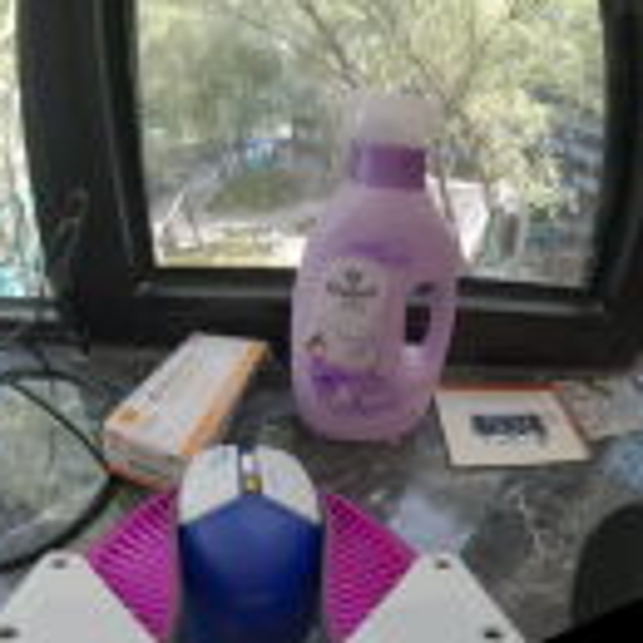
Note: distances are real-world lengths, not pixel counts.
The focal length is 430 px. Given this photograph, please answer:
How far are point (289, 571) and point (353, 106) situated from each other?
255 mm

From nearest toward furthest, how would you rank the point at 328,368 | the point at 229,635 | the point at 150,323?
1. the point at 229,635
2. the point at 328,368
3. the point at 150,323

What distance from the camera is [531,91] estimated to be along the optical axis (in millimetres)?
364

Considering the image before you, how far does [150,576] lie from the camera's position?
0.087 m

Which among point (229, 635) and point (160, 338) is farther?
point (160, 338)

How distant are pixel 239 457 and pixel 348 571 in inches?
2.28

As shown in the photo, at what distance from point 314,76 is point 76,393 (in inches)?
15.28

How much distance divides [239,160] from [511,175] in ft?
0.931

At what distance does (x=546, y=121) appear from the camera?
380 millimetres

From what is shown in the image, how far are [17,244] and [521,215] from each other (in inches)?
22.84

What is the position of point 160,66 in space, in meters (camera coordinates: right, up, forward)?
(-0.143, 0.249, 0.344)

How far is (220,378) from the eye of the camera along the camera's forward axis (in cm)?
34.3

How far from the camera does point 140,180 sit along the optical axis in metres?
0.394

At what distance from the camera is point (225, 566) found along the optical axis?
4.11 inches

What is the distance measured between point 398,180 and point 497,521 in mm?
256

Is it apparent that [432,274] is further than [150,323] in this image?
No

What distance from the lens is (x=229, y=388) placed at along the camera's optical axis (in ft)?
1.099

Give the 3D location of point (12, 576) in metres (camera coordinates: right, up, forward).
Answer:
(-0.203, -0.177, 0.199)

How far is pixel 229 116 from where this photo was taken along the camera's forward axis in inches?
14.79

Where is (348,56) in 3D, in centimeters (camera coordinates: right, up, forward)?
(3.6, 24.7, 35.2)

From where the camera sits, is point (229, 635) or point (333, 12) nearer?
point (229, 635)

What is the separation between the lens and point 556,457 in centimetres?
34.3

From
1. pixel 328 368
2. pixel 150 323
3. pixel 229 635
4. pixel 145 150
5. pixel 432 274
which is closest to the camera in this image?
pixel 229 635
